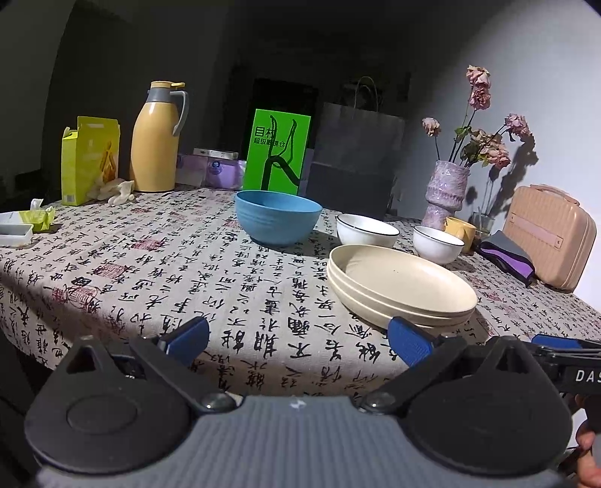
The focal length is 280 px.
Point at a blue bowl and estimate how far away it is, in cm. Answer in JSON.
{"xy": [276, 219], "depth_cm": 41.5}
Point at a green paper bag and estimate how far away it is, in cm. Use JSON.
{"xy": [278, 137], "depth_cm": 81.2}
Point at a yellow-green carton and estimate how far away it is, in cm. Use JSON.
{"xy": [90, 148], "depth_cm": 48.5}
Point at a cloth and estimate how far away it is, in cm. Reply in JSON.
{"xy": [155, 261], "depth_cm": 33.3}
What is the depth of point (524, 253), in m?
0.575
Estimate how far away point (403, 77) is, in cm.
232.5
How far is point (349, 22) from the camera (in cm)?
257.4
